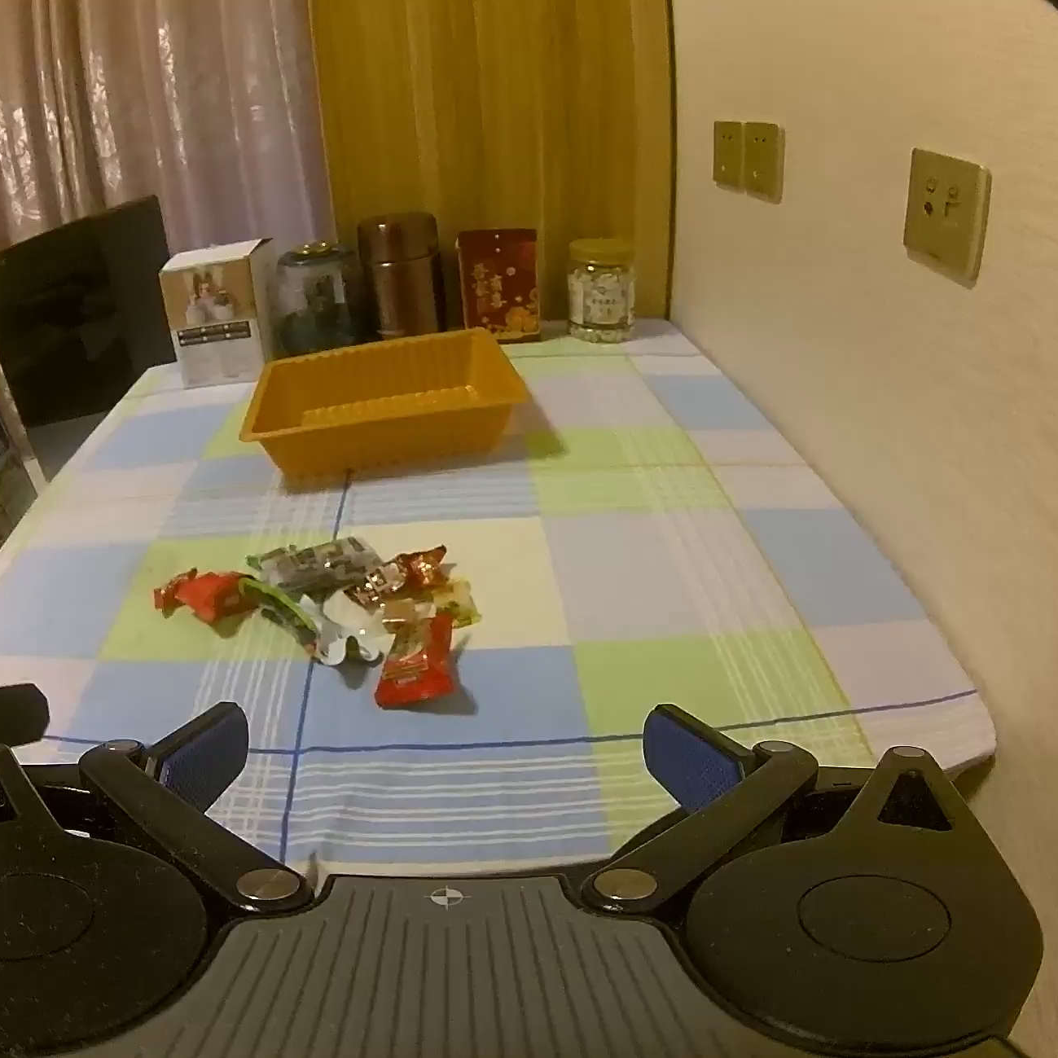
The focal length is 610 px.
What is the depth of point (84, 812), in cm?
7.3
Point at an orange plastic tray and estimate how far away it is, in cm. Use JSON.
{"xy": [335, 427], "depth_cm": 53.8}
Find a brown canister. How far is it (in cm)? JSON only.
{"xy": [399, 243], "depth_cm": 73.0}
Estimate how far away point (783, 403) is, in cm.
59.2
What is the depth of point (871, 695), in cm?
33.2
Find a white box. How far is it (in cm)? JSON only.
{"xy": [218, 287], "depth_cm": 72.0}
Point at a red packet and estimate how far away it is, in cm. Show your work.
Location: (417, 666)
Edges: (384, 662), (451, 658)
Apparent size = √((451 − 384)² + (662 − 658)²) = 67 px
Actual size ≈ 4.1 cm
Distance = focal length × actual size / apparent size = 610 × 4.1 / 67 = 37.3 cm
